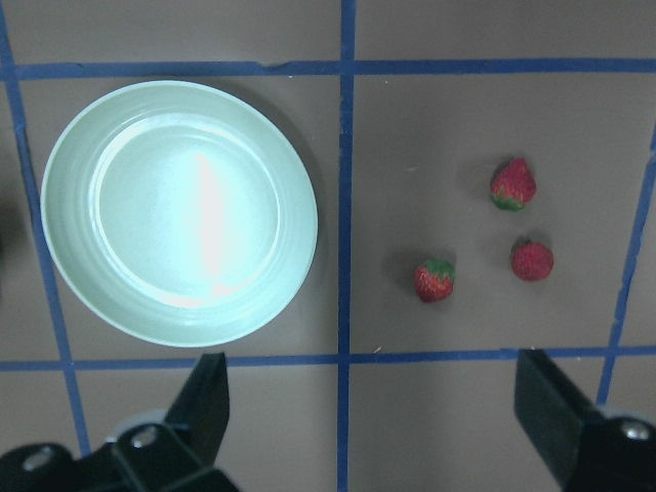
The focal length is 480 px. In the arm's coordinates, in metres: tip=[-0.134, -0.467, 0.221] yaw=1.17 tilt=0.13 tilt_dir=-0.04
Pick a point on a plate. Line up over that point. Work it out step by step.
Plate: pixel (178, 205)
Going straight down, the gripper lands at: (343, 202)
Gap right in the image ≈ -0.124 m
Gap up in the image ≈ 0.003 m
Image right, in the arm's axes = (cos(yaw), sin(yaw)) = (cos(1.17), sin(1.17)) = (0.390, 0.921)
Image up, in the arm's axes = (-sin(yaw), cos(yaw)) = (-0.921, 0.390)
Move = gap right · image right + gap up · image up = -0.124 · (0.390, 0.921) + 0.003 · (-0.921, 0.390) = (-0.051, -0.113) m
New position = tip + move = (-0.134, -0.467) + (-0.051, -0.113) = (-0.185, -0.580) m
Length of the move = √((-0.051)² + (-0.113)²) = 0.124 m
Lined up already (within 0.02 m)? 0.124 ≥ 0.02, so no
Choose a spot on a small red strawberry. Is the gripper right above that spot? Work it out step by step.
Small red strawberry: pixel (436, 274)
Going straight down, the gripper lands at: (343, 202)
Gap right in the image ≈ 0.069 m
Gap up in the image ≈ -0.053 m
Image right, in the arm's axes = (cos(yaw), sin(yaw)) = (cos(1.17), sin(1.17)) = (0.390, 0.921)
Image up, in the arm's axes = (-sin(yaw), cos(yaw)) = (-0.921, 0.390)
Move = gap right · image right + gap up · image up = 0.069 · (0.390, 0.921) + (-0.053) · (-0.921, 0.390) = (0.076, 0.043) m
New position = tip + move = (-0.134, -0.467) + (0.076, 0.043) = (-0.058, -0.424) m
Length of the move = √(0.076² + 0.043²) = 0.087 m
Lined up (within 0.02 m)? 0.087 ≥ 0.02, so no
